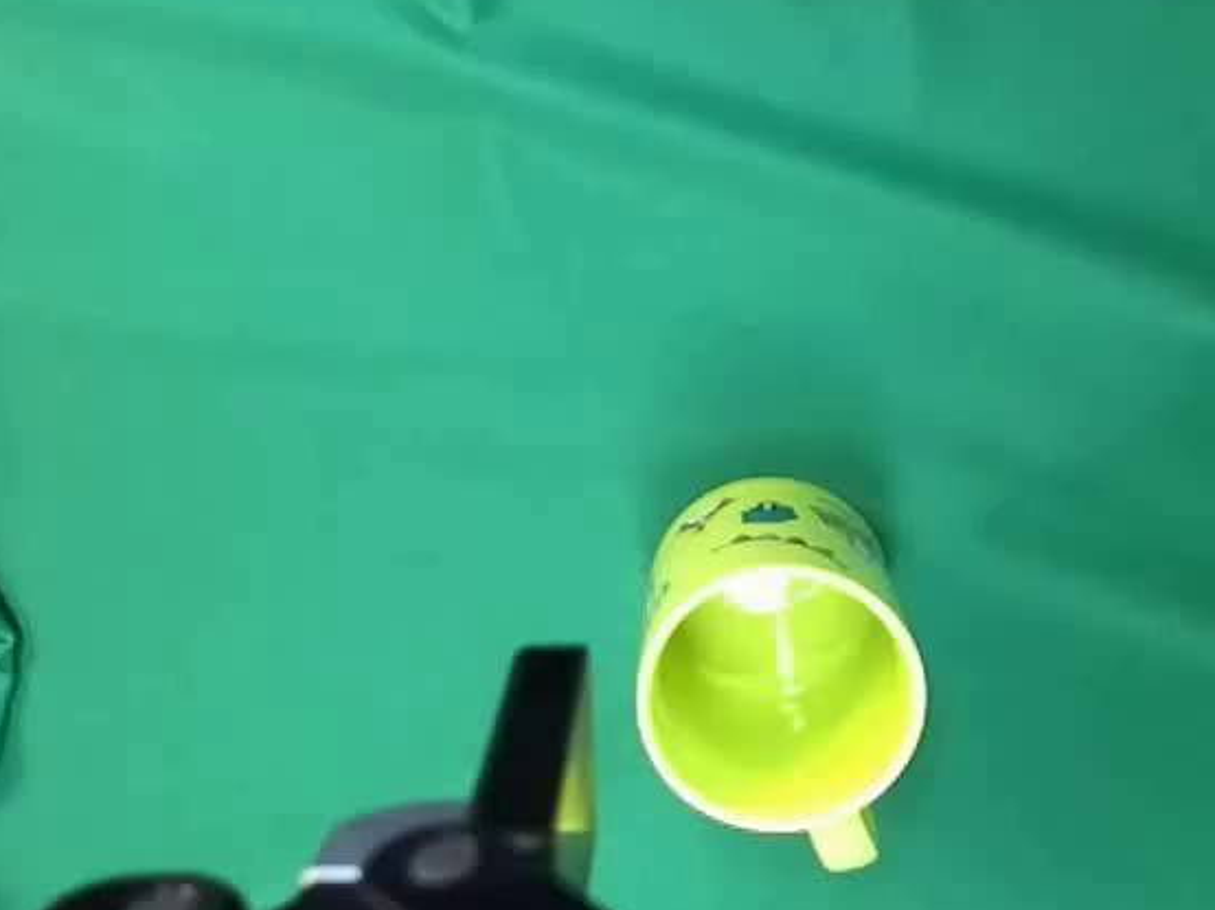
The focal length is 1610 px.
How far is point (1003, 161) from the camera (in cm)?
52.1
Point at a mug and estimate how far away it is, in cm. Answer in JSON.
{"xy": [779, 689], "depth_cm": 55.6}
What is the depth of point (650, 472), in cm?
55.0
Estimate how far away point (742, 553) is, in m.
0.476
